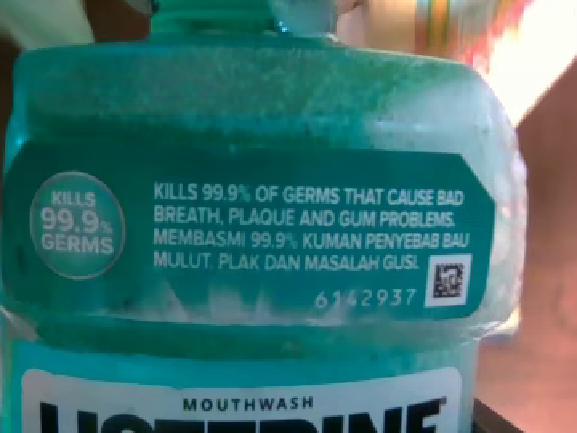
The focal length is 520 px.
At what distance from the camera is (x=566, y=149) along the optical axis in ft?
1.032

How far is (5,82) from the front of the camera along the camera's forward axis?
0.113 metres

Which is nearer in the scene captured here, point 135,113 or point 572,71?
point 135,113

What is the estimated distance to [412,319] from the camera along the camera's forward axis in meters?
0.061

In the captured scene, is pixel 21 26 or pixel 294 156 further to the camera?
pixel 21 26

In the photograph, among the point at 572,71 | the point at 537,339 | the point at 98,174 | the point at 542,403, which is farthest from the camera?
the point at 542,403

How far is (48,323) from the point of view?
0.055m

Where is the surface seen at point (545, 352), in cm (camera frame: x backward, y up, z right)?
(-37.4, -9.2, 17.2)

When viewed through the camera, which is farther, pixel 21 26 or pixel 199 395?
pixel 21 26

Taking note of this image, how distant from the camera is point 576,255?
0.365m

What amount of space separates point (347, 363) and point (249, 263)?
1.6cm

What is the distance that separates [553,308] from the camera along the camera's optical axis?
0.364 metres

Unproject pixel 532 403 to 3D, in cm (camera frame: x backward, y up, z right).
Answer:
(-38.4, -13.1, 16.9)

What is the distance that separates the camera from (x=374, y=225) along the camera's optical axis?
0.059 m

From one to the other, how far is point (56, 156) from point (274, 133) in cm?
2.4

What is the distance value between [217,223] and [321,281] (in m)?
0.013

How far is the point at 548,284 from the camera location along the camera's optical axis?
347mm

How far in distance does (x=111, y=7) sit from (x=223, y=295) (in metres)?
0.101

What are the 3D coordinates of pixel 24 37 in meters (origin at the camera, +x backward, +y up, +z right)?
(-0.114, 0.042, -0.061)

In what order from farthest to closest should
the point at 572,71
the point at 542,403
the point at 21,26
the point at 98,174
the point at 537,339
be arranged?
the point at 542,403, the point at 537,339, the point at 572,71, the point at 21,26, the point at 98,174

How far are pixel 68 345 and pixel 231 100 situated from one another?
0.033m

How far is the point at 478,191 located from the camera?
0.064 metres

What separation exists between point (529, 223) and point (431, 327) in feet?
0.885
